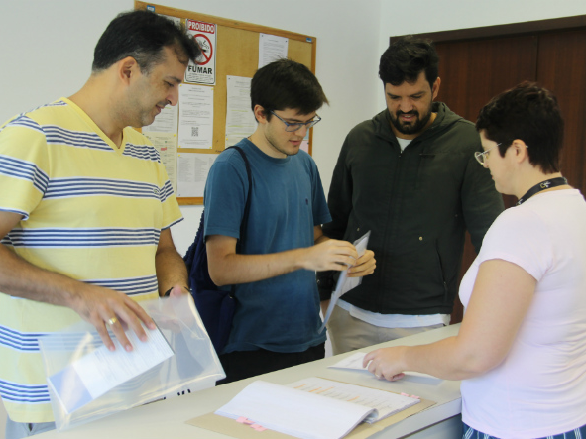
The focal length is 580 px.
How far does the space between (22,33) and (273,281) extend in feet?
5.38

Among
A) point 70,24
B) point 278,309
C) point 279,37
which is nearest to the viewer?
point 278,309

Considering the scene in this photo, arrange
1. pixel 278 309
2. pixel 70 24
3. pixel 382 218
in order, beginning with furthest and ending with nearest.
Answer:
pixel 70 24 > pixel 382 218 > pixel 278 309

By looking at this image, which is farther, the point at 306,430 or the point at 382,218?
the point at 382,218

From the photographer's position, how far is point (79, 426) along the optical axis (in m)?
1.16

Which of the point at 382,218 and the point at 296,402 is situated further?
the point at 382,218

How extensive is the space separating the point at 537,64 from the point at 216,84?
1908 mm

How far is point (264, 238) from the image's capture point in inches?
70.1

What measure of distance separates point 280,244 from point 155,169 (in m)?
0.47

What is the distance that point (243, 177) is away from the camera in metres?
1.74

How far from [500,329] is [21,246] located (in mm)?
1002

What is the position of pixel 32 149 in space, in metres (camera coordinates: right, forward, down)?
(-0.54, 1.20, -0.15)

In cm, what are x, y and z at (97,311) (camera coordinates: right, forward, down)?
(-38, 113, 18)

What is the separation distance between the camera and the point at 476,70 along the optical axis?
3.73m

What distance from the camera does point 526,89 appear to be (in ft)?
4.29

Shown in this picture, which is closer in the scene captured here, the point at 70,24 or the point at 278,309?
the point at 278,309

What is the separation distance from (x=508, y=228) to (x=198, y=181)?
7.23 ft

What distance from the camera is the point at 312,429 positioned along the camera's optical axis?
44.3 inches

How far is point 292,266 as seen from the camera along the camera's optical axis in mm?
1679

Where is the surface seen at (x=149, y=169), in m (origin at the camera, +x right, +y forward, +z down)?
(-0.37, 1.51, -0.13)

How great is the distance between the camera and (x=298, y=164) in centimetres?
196

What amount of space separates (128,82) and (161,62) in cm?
10

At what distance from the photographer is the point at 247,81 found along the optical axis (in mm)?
3303
